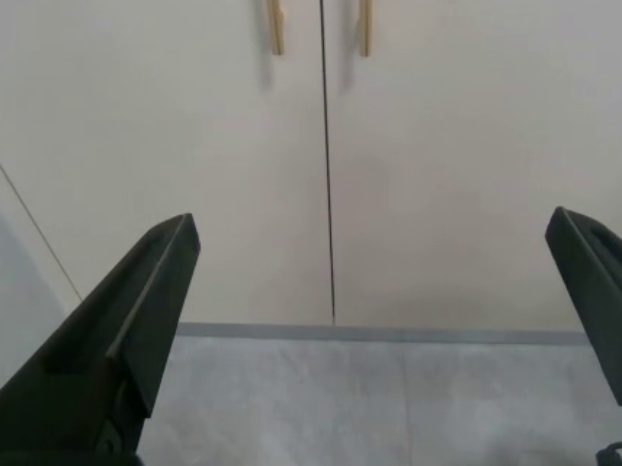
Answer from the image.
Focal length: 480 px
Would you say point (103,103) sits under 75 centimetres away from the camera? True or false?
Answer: true
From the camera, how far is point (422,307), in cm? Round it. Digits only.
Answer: 70
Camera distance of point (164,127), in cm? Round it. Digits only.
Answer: 52
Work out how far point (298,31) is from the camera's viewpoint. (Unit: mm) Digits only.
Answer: 442
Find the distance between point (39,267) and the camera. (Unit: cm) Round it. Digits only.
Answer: 69
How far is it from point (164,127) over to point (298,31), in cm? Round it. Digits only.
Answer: 18
